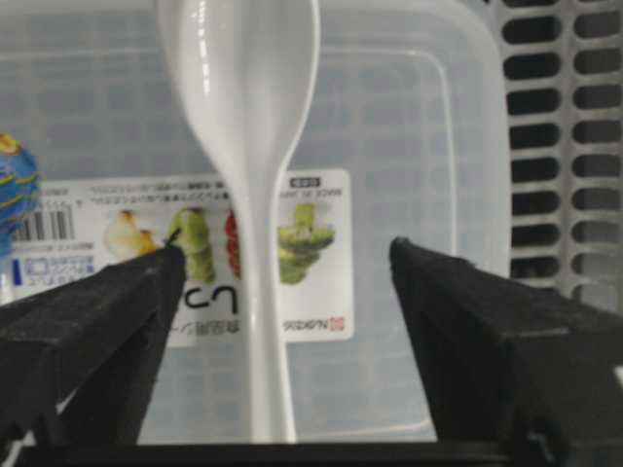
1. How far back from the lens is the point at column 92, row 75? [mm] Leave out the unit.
177
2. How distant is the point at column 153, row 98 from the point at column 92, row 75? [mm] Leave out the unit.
18
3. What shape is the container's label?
The label is rectangular.
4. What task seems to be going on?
Picking up or placing a spoon
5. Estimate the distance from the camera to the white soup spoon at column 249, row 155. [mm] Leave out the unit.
171
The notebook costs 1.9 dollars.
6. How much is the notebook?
The notebook costs 1.9 dollars.
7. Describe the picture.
A white spoon lies between two dark gripper fingers, over a clear plastic container with a label showing pictures of vegetables.
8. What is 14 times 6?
14 times 6 is 84.
